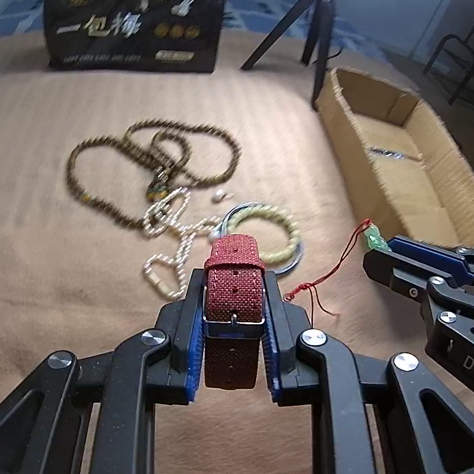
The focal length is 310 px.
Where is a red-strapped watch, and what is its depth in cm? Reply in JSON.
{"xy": [233, 324], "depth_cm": 8.9}
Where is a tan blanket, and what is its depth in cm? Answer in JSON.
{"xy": [37, 264], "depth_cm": 19.8}
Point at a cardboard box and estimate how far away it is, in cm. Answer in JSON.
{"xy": [407, 174], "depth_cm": 34.8}
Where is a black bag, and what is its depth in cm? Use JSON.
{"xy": [123, 11], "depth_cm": 31.1}
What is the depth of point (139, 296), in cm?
20.5
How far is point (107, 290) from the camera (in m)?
0.202
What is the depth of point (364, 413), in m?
0.048
